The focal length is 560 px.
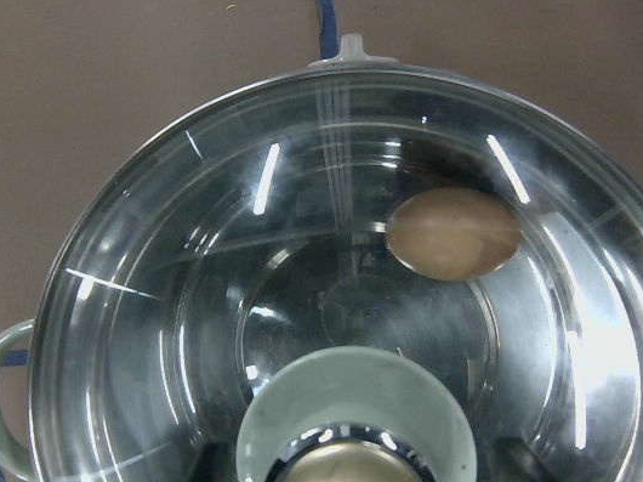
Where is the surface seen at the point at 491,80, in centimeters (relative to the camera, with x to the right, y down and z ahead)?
(9.4, -8.8, 31.0)

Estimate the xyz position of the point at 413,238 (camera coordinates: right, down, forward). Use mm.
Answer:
(40, -1, 246)

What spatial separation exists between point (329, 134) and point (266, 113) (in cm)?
3.0

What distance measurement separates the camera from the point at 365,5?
31.4 cm

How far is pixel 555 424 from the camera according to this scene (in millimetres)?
260

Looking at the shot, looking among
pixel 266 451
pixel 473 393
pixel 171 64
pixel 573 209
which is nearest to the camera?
pixel 266 451

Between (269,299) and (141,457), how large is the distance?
3.82 inches

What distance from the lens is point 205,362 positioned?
0.281 metres

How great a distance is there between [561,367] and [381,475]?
15.5 cm

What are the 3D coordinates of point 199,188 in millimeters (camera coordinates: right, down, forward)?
(-48, -20, 220)

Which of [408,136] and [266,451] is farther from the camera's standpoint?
[408,136]

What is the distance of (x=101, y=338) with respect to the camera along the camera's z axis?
0.218 m

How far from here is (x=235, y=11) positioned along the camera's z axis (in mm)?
322

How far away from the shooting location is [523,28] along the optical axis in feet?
1.005

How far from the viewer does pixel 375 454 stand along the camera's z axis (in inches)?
5.41

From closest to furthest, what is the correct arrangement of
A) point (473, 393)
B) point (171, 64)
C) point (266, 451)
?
1. point (266, 451)
2. point (473, 393)
3. point (171, 64)

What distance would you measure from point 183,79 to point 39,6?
0.098m

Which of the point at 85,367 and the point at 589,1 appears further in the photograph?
the point at 589,1

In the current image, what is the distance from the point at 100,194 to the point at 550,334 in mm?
205

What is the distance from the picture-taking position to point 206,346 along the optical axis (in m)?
0.281

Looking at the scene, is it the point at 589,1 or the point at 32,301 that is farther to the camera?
the point at 32,301

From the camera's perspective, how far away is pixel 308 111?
0.211m
